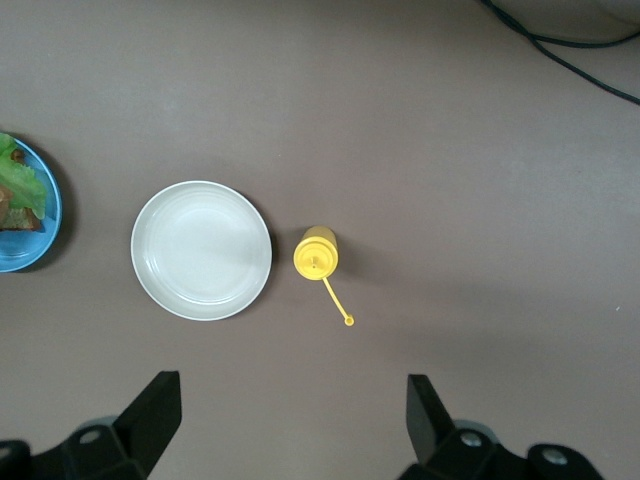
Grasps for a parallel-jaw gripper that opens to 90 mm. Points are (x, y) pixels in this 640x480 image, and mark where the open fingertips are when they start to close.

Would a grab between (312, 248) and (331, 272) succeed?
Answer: No

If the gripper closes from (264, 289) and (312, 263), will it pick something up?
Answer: No

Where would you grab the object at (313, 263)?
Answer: [[297, 279], [347, 253]]

